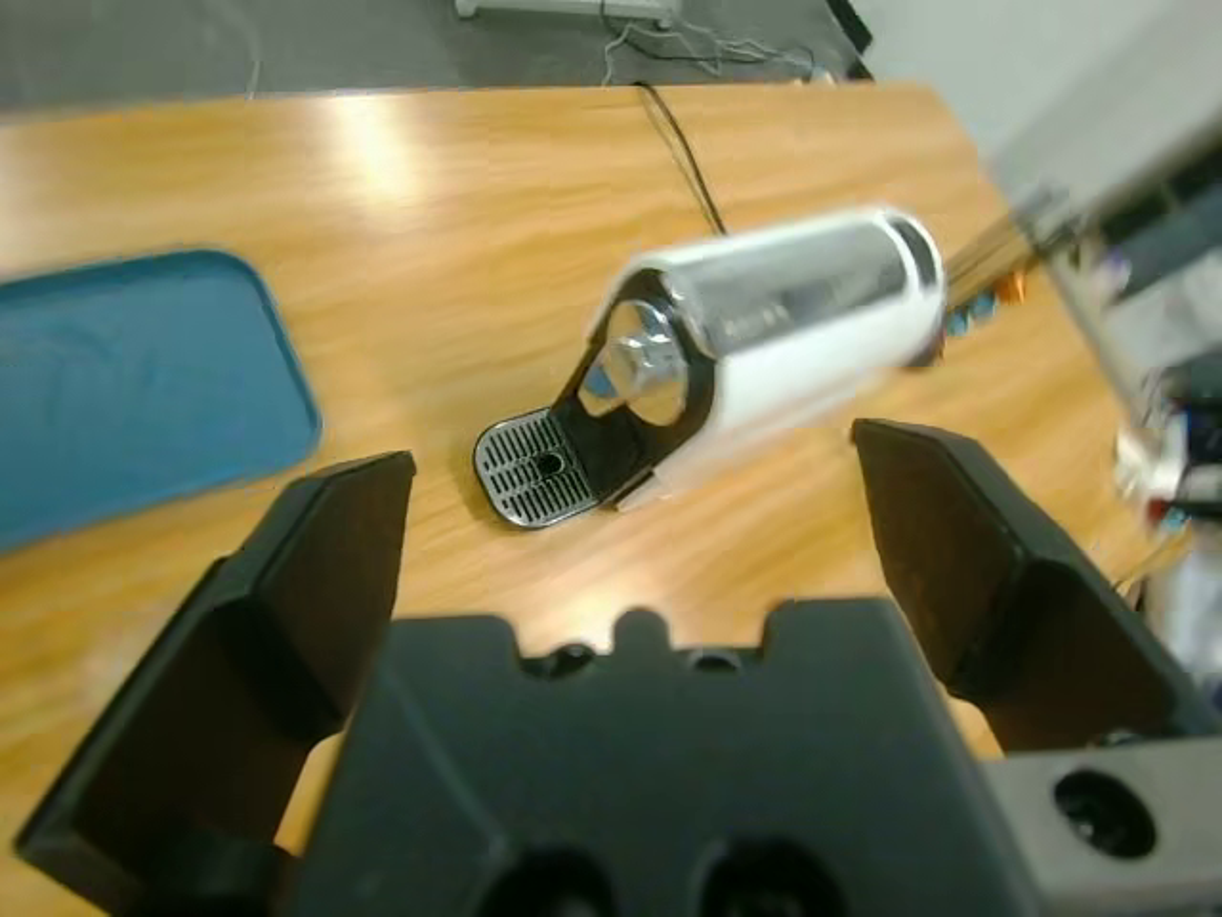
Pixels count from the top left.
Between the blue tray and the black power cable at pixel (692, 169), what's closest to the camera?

The blue tray.

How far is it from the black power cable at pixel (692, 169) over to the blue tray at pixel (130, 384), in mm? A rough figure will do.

538 millimeters.

